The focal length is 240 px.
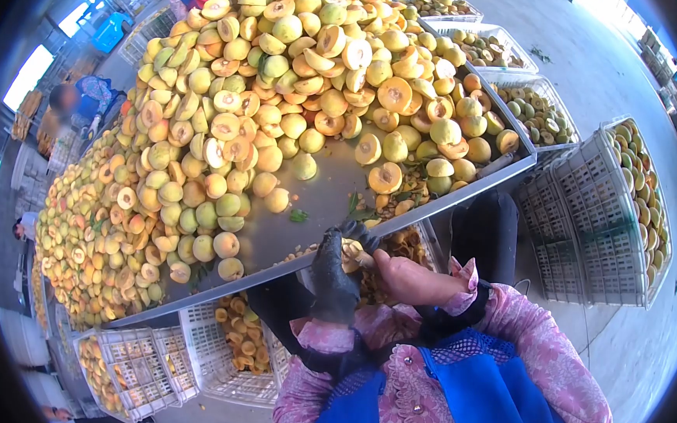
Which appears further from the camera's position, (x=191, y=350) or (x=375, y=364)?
(x=191, y=350)

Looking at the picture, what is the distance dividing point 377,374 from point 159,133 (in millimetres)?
633

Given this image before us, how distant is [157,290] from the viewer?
51.8 centimetres

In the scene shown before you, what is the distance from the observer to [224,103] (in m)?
0.412

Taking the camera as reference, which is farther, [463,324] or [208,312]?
[208,312]

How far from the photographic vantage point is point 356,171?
1.660ft

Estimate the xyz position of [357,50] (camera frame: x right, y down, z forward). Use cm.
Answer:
(3.2, -29.5, 36.4)

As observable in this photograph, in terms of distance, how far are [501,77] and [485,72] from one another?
0.282 feet

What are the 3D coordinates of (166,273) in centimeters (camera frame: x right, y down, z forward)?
(-50.2, 17.9, 54.3)

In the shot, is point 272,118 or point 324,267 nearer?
point 324,267

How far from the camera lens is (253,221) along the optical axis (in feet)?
1.783

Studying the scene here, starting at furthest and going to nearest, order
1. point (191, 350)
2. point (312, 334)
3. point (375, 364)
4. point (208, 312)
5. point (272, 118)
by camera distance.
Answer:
1. point (208, 312)
2. point (191, 350)
3. point (272, 118)
4. point (312, 334)
5. point (375, 364)

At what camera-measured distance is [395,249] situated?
0.629 metres

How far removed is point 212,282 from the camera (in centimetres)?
49.6

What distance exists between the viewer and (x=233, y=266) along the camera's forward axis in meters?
0.451

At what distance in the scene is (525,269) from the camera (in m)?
0.752

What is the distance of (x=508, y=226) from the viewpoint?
0.374m

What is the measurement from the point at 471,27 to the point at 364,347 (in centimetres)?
131.4

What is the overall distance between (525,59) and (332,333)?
126.3 cm

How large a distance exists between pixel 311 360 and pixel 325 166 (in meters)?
0.392

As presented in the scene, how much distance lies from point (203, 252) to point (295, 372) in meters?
0.328

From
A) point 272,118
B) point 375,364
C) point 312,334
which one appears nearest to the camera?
point 375,364

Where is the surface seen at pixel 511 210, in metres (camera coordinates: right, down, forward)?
(0.342, -0.001, 0.382)
